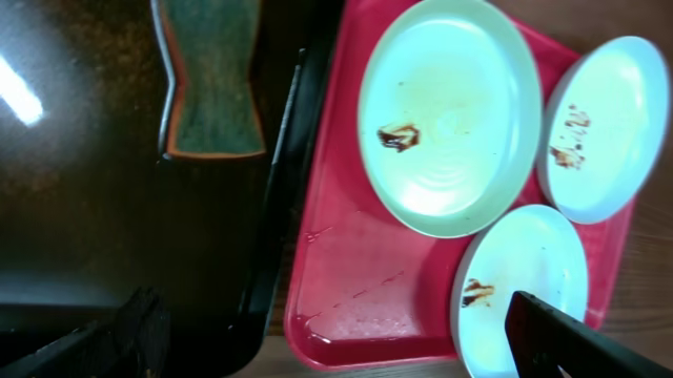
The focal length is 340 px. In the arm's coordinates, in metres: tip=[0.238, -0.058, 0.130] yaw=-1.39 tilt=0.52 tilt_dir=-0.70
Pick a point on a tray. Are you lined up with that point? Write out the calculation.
Tray: pixel (347, 261)
Going straight down, the gripper lands at: (248, 214)
Gap right in the image ≈ 0.072 m
Gap up in the image ≈ -0.043 m
Image right, in the arm's axes = (cos(yaw), sin(yaw)) = (cos(-1.39), sin(-1.39)) = (0.180, -0.984)
Image up, in the arm's axes = (-sin(yaw), cos(yaw)) = (0.984, 0.180)
Move = gap right × image right + gap up × image up = 0.072 × (0.180, -0.984) + (-0.043) × (0.984, 0.180) = (-0.029, -0.079) m
Goal = tip + move = (0.238, -0.058) + (-0.029, -0.079) = (0.209, -0.137) m
Distance to move = √((-0.029)² + (-0.079)²) = 0.084 m
Lined up (within 0.02 m)? 0.084 ≥ 0.02, so no
